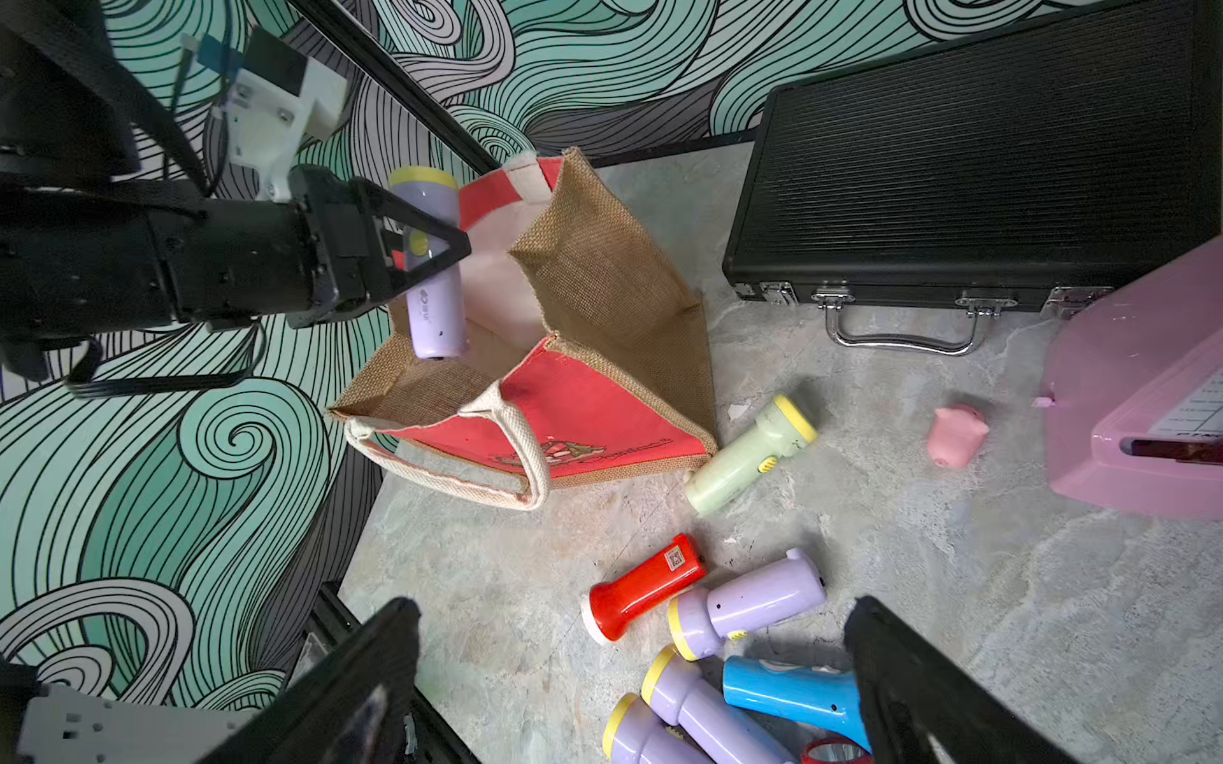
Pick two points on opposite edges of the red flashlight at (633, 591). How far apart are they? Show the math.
Physical size ≈ 11.7 cm
Opposite edges: (586, 627), (695, 547)
Size in the image = √((695 − 586)² + (627 − 547)²) = 135 px
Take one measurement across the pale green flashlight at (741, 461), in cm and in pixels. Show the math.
Physical size ≈ 11.9 cm
Opposite edges: (691, 504), (800, 413)
Size in the image = √((800 − 691)² + (504 − 413)²) = 142 px
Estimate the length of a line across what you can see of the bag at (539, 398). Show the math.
Physical size ≈ 26.2 cm
Opposite edges: (477, 501), (643, 229)
Size in the image = √((643 − 477)² + (501 − 229)²) = 319 px
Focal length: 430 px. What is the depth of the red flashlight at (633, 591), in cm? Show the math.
Distance = focal length × physical size / size in the image = 430 × 11.7 / 135 = 37.3 cm
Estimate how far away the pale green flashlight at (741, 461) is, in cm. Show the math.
Distance = focal length × physical size / size in the image = 430 × 11.9 / 142 = 36.0 cm
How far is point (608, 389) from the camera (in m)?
0.305
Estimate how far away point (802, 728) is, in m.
0.315
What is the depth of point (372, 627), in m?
0.085
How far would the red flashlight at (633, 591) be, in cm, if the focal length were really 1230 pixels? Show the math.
Distance = focal length × physical size / size in the image = 1230 × 11.7 / 135 = 106.6 cm
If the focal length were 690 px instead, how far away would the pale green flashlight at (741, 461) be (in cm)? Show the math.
Distance = focal length × physical size / size in the image = 690 × 11.9 / 142 = 57.8 cm
